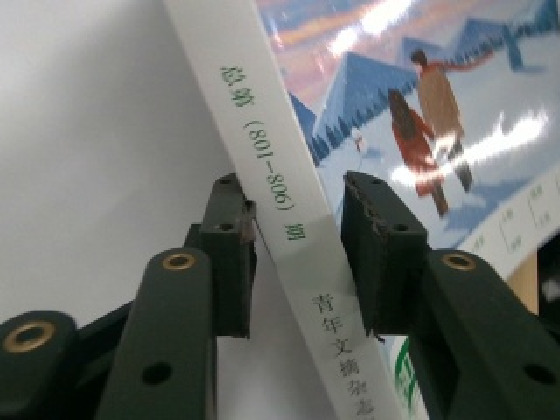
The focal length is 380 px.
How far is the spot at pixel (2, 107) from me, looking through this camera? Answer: 15.7 cm or so.
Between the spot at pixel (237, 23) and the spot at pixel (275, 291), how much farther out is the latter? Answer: The gap is 6.6 cm.
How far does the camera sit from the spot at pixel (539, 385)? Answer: About 4.7 cm from the camera.
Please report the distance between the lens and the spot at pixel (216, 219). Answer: Looks like 8.3 cm.
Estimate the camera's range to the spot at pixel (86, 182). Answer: 15.2 cm, roughly.
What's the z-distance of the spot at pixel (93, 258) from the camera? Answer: I'd say 13.7 cm.
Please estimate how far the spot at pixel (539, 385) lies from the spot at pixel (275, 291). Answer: Estimated: 11.1 cm.
